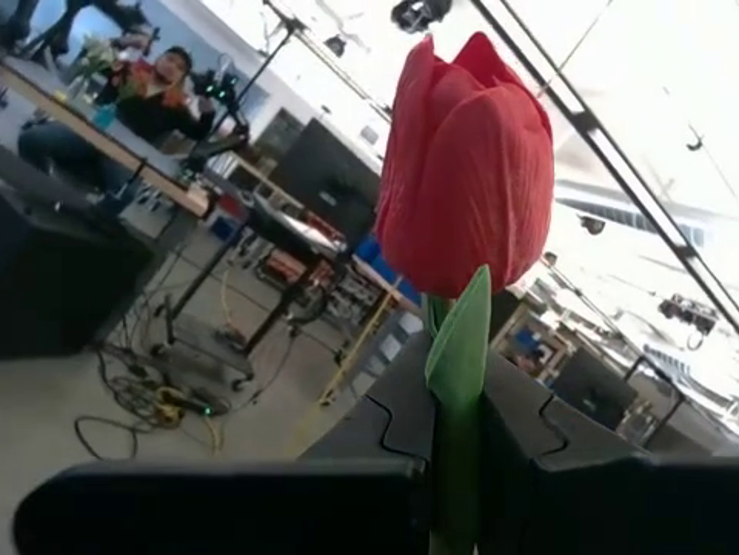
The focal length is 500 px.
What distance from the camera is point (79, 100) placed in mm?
2368

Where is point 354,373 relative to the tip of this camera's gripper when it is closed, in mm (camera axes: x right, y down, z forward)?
(-124, 740, 3869)

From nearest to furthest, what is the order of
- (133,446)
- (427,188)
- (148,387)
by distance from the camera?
(427,188) < (133,446) < (148,387)

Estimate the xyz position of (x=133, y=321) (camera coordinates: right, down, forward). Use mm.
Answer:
(-1303, 244, 2867)

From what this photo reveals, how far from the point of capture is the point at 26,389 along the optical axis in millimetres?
1905

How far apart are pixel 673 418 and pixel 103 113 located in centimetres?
482.7

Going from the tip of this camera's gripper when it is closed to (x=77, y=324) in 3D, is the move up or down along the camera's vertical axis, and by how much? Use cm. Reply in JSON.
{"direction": "down", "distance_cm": 17.6}

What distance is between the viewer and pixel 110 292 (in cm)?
216.4

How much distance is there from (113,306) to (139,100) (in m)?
1.021

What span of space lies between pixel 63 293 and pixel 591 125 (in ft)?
8.662

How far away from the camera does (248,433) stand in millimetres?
2666

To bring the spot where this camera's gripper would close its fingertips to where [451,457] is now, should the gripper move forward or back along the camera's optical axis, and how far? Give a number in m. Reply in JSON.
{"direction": "back", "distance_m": 0.029}

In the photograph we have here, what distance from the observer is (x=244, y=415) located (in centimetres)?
280.8

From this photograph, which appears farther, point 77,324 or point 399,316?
point 399,316

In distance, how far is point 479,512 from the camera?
0.081 metres

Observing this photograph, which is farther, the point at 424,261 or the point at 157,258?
the point at 157,258

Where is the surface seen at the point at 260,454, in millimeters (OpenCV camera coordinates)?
(-542, 891, 2575)

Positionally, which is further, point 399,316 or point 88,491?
point 399,316

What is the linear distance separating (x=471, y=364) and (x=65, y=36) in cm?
328.9

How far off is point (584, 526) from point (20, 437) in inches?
81.02

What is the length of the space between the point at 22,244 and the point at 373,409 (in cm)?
193.7

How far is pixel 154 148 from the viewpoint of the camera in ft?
8.294

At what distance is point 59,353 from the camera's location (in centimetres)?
217.2

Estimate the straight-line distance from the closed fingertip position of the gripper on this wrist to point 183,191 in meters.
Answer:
2.381

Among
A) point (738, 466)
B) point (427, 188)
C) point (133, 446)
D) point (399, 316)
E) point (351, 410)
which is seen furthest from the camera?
point (399, 316)

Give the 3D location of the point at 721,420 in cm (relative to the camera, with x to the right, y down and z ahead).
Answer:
(310.5, 125.9, 418.0)

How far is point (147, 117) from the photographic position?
2547 mm
